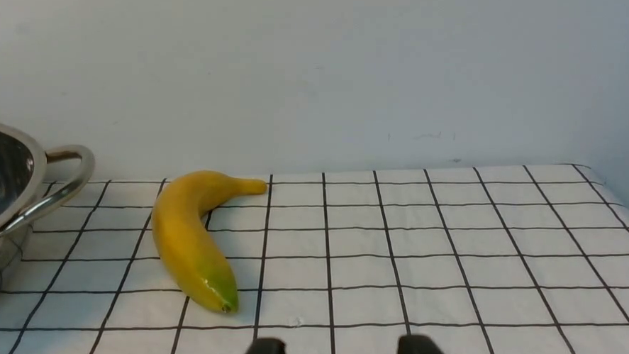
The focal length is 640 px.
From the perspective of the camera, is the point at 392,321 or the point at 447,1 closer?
the point at 392,321

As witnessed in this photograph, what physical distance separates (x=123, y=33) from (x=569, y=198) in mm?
400

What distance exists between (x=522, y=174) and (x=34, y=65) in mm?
437

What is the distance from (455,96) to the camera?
580 mm

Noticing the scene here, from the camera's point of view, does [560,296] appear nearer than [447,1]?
Yes

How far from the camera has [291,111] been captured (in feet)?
1.899

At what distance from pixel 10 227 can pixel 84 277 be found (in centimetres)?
7.8

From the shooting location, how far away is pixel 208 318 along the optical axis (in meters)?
0.408

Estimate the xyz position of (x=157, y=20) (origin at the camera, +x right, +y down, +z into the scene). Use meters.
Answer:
(-0.129, -0.128, 0.538)

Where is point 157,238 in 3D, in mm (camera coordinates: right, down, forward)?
(-111, 44, 453)

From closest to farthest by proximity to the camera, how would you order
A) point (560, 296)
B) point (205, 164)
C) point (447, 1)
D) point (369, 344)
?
point (369, 344), point (560, 296), point (447, 1), point (205, 164)

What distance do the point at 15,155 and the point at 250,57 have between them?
0.201 meters

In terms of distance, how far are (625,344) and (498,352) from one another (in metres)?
0.079

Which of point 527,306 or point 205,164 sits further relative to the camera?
point 205,164

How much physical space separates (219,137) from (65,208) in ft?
0.473

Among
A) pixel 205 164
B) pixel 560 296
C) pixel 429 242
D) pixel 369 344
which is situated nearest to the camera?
pixel 369 344

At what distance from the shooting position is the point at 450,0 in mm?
540

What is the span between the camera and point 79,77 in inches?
21.85

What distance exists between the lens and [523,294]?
430 mm

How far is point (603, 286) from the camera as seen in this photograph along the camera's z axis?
0.438 meters

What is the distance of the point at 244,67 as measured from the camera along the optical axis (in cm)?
55.9

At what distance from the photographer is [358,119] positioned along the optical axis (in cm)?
58.5

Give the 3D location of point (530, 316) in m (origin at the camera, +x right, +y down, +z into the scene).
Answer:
(0.139, 0.090, 0.409)
